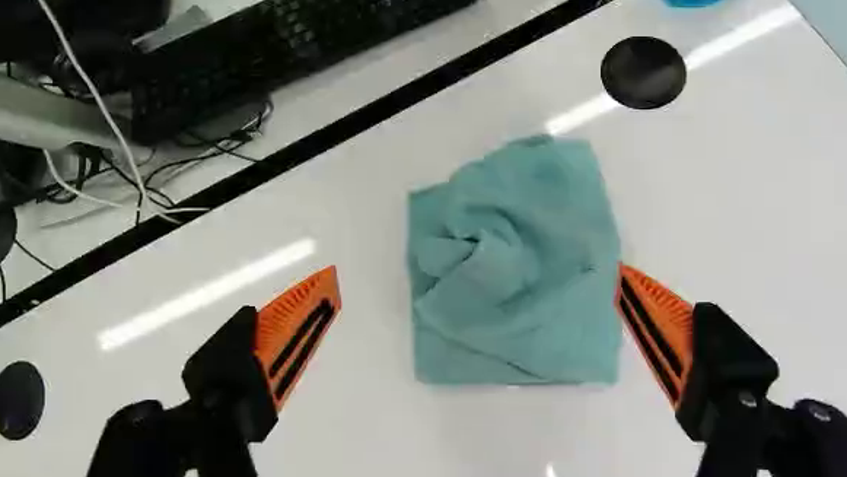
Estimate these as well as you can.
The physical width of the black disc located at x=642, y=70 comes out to nine centimetres.
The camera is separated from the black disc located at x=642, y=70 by thirty-nine centimetres.
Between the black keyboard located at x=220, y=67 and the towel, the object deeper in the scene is the black keyboard.
